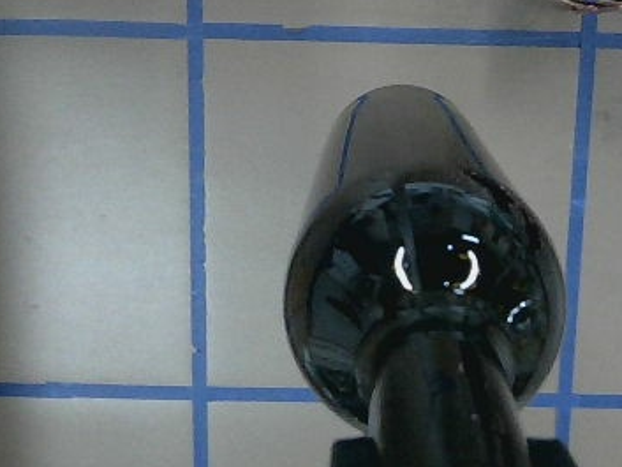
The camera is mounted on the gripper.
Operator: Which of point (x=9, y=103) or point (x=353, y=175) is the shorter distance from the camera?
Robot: point (x=353, y=175)
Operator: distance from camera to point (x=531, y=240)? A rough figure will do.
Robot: 7 inches
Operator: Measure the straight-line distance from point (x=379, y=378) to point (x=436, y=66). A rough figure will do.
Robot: 15 inches
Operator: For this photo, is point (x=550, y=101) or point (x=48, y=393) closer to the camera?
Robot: point (x=550, y=101)
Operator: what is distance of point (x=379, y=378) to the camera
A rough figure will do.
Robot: 6 inches
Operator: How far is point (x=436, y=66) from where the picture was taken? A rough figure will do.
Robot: 20 inches
